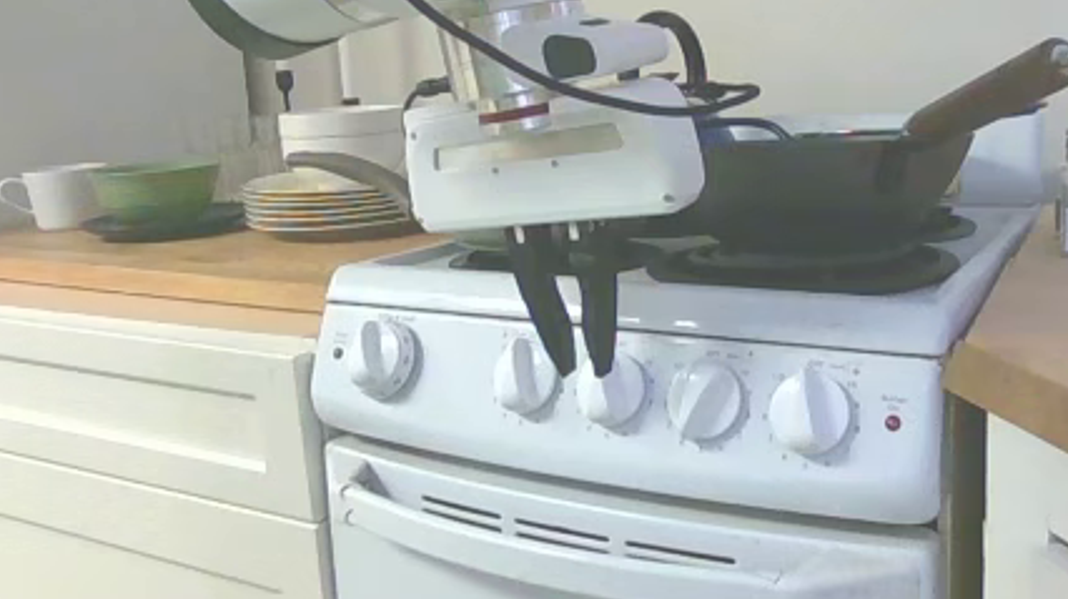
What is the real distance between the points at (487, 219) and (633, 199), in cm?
10.9
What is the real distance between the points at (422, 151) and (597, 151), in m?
0.133
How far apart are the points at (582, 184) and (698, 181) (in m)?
0.066
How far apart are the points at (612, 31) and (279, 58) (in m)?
0.186
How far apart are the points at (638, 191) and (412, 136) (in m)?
0.166
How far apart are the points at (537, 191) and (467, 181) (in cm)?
5.4
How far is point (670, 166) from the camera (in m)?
0.531
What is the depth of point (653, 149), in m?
0.530
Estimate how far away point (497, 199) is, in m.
0.600
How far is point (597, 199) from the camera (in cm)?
56.1
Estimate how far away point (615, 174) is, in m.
0.551
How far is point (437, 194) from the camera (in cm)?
62.6
